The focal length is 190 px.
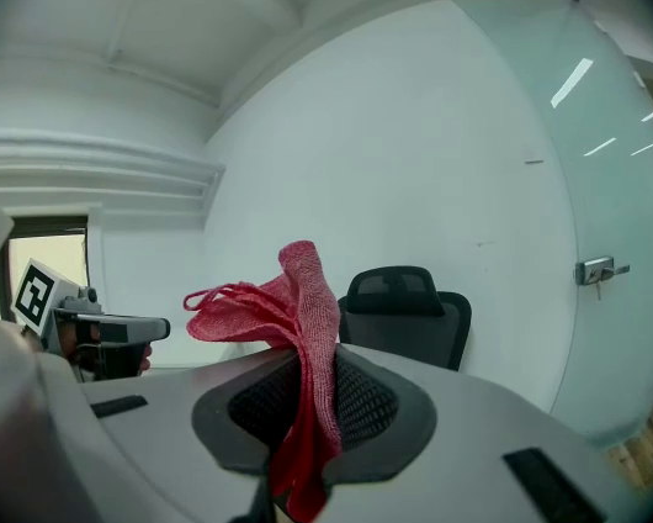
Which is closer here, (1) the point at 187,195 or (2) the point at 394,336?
(2) the point at 394,336

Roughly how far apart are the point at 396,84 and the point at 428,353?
3.936 feet

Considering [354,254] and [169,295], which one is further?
[169,295]

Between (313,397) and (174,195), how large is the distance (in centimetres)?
206.3

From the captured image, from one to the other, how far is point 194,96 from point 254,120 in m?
1.27

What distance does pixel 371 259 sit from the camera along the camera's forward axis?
825 millimetres

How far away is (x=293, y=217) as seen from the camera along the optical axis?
1.04m

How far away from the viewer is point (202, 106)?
1515 millimetres

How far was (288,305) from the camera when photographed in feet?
0.33

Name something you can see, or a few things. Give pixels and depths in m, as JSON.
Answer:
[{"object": "red knitted cloth", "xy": [300, 296], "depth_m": 0.099}]

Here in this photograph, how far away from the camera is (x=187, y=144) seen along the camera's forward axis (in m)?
1.43

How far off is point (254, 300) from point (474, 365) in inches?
36.24

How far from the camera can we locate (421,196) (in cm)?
69.0

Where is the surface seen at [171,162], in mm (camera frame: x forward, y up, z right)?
(1048, 737, -1169)

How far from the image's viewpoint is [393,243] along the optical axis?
2.520 ft

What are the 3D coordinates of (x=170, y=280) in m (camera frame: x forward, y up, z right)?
(1.378, -0.186, -1.394)

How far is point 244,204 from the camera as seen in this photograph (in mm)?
1262

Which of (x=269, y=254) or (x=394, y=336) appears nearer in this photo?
(x=394, y=336)
